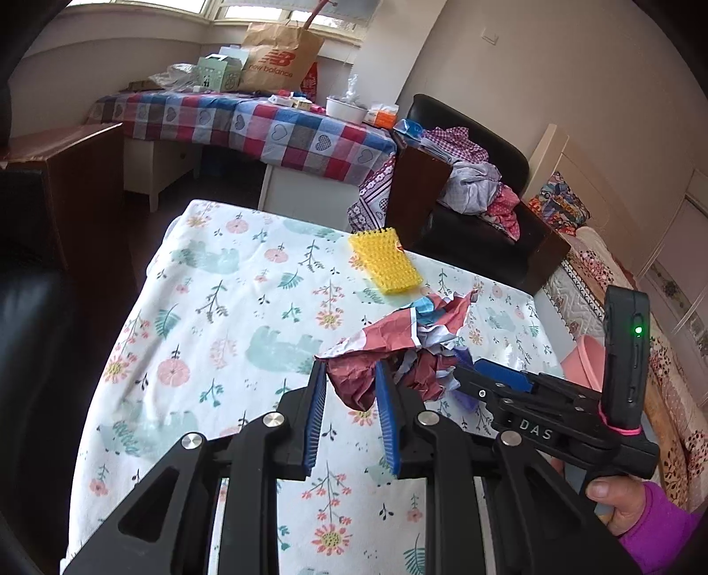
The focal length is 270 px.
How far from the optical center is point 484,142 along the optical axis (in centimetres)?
115.7

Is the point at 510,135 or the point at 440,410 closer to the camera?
the point at 440,410

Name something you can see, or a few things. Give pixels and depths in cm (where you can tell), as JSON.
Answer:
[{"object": "checked-cloth table", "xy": [266, 128], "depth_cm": 73.1}, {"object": "floral tablecloth", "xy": [221, 310], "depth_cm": 19.6}, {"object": "pink tub", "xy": [584, 358]}, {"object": "bed", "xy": [621, 280]}, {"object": "black armchair", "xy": [468, 239], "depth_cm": 96.9}]

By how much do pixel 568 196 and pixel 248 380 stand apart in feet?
6.224

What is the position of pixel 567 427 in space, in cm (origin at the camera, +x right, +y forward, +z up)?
(11.4, 9.8, -6.7)

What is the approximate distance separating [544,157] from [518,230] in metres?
0.650

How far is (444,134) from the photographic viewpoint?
1.097 m

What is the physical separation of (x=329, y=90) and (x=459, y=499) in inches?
66.37

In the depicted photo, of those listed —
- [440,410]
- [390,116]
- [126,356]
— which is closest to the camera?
[126,356]

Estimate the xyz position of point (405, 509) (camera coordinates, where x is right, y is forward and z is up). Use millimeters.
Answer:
(35, 136, -136)

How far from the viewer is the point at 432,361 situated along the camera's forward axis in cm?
13.9

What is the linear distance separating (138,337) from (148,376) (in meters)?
0.030

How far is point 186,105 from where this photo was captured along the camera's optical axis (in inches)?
25.05

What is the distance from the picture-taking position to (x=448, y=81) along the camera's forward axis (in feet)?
3.551

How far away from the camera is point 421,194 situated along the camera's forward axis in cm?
86.3

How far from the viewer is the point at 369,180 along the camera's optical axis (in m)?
0.868

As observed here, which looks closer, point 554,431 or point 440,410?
point 554,431

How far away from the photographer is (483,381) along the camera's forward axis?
0.165m
